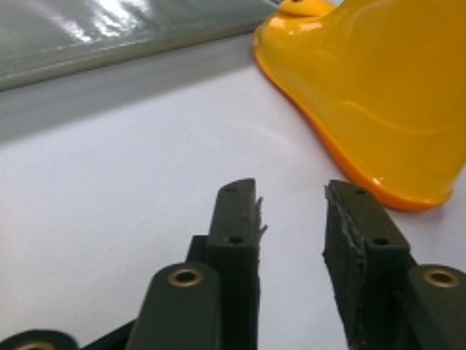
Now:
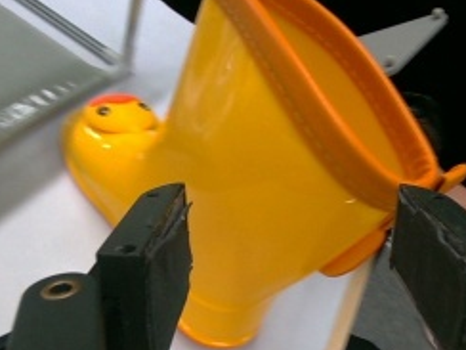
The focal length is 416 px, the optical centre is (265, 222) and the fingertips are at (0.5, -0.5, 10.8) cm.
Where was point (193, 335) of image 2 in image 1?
[386, 188]
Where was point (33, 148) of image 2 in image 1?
[227, 48]
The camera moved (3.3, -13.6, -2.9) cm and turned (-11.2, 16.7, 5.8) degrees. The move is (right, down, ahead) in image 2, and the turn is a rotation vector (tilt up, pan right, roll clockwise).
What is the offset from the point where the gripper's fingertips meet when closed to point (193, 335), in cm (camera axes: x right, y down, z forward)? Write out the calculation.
Match in image 1: (386, 188)
Lens distortion: small
Corrected for the turn = (386, 188) rotated by (11.2, -16.7, -5.8) degrees = (255, 100)
Shift in y = 100 − 335 = -235 px
Pixels from centre = 100 − 222 = -122 px
Depth = (focal length × move down − pixels from centre × move ahead) ÷ shift = (416 × (-13.6) − (-122) × (-2.9)) ÷ (-235) = (-5657.6 − 353.8) ÷ (-235) = -6011.4 ÷ (-235) = 25.6 cm
Right of the camera = (x − centre x) × depth ÷ focal length = (193 − 265) × 25.6 ÷ 416 = -4.4 cm
Down from the camera = (y − centre y) × depth ÷ focal length = (335 − 222) × 25.6 ÷ 416 = 7.0 cm
From the fingertips = (right, down, depth) − fingertips = (-4.4, 7.0, 25.6) − (0.5, -0.5, 10.8) = (-4.9, 7.5, 14.8) cm
Is that point where the fingertips would close? no
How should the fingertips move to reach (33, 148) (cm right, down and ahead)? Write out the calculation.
Match in image 1: (227, 48)
Lens distortion: small
Corrected for the turn = (227, 48) rotated by (11.2, -16.7, -5.8) degrees = (58, -66)
Shift in y = -66 − 148 = -214 px
Pixels from centre = -66 − 222 = -288 px
Depth = (focal length × move down − pixels from centre × move ahead) ÷ shift = (416 × (-13.6) − (-288) × (-2.9)) ÷ (-214) = (-5657.6 − 835.2) ÷ (-214) = -6492.8 ÷ (-214) = 30.3 cm
Right of the camera ≈ -17.0 cm
Down from the camera ≈ -5.5 cm
From the fingertips = (right, down, depth) − fingertips = (-17.0, -5.5, 30.3) − (0.5, -0.5, 10.8) = (-17.5, -5.0, 19.5) cm
Is that point where the fingertips would close? no
